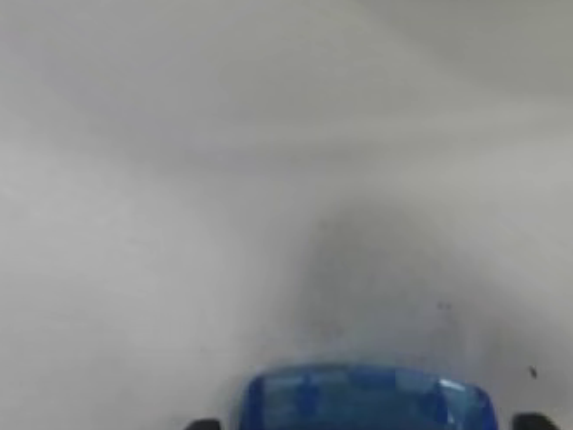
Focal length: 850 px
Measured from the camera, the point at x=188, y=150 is 4.9 in away.
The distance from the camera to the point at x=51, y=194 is 4.9 in.
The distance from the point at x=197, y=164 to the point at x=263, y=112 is 0.5 in.
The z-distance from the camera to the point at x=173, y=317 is 4.9 in.
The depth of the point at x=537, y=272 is 4.8 in.
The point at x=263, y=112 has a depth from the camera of 4.8 in.
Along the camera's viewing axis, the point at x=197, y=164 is 4.9 in out.
